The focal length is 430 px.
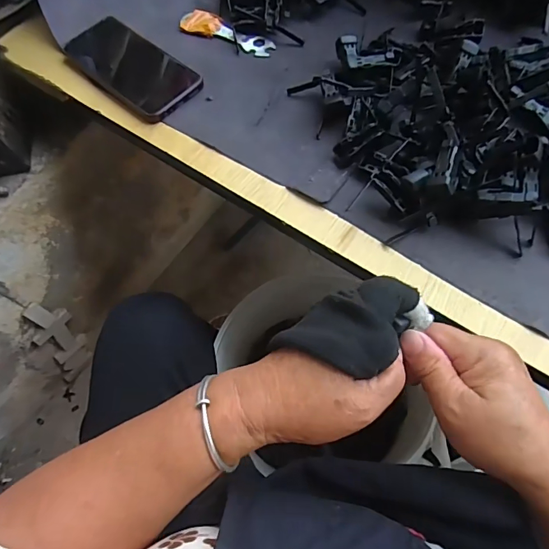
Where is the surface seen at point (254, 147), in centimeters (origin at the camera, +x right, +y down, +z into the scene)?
(-2.0, -12.7, 42.8)

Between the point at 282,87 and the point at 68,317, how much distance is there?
21.34 inches

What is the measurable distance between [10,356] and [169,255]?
0.352 m

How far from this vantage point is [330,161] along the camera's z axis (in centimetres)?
41.3

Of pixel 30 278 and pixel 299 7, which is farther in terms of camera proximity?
pixel 30 278

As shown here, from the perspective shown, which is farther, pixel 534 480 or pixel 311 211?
pixel 311 211

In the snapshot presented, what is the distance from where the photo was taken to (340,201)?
39.2 cm

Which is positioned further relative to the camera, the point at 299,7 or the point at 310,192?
the point at 299,7

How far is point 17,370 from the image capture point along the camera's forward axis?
0.722m

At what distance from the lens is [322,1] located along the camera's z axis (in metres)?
0.497

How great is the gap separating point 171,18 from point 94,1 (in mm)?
98

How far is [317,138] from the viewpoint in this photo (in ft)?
1.402

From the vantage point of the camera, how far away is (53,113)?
0.587m

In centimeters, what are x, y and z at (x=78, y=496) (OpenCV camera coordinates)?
(-11.2, 12.7, 24.1)

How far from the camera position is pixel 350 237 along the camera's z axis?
0.380m

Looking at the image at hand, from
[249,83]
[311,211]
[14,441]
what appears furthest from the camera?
[14,441]

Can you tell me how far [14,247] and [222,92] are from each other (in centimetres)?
36.3

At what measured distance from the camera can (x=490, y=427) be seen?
0.779ft

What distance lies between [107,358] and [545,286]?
410mm

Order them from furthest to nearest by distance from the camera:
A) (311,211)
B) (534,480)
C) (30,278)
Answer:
(30,278) → (311,211) → (534,480)

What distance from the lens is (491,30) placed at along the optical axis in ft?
1.582

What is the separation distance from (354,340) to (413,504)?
0.878ft

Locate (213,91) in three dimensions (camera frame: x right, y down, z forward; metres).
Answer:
(-0.065, -0.196, 0.460)
